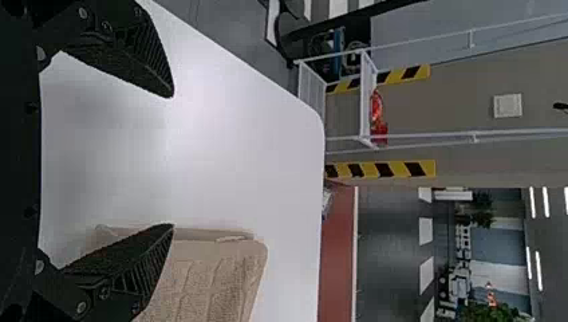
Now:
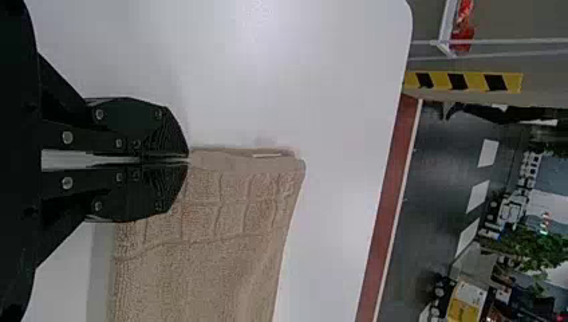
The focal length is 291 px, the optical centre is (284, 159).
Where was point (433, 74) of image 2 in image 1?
[362, 164]
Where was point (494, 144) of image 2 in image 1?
[428, 221]
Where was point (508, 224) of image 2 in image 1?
[460, 300]
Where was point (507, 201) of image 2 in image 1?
[453, 276]
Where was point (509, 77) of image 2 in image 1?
[425, 163]
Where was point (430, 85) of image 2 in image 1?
[361, 174]
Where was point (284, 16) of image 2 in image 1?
[171, 131]
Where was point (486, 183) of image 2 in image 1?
[431, 260]
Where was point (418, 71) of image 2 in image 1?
[349, 163]
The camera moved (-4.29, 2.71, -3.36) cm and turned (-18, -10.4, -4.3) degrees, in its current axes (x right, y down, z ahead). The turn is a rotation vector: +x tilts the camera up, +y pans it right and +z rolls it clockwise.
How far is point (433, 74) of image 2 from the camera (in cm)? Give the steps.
Same point in image 1: (362, 164)
Lens distortion: small
With the camera's turn undone = (362, 164) rotated by (18, 10.4, 4.3) degrees = (431, 76)
Parallax in x = 431 - 433 = -2 px, too small to triangulate
Depth ~ 177.9 cm
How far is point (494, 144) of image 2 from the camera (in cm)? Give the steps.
Same point in image 1: (428, 221)
Lens distortion: small
With the camera's turn undone = (428, 221) rotated by (18, 10.4, 4.3) degrees = (494, 144)
Parallax in x = 494 - 494 = 0 px, too small to triangulate
Depth ~ 640.6 cm
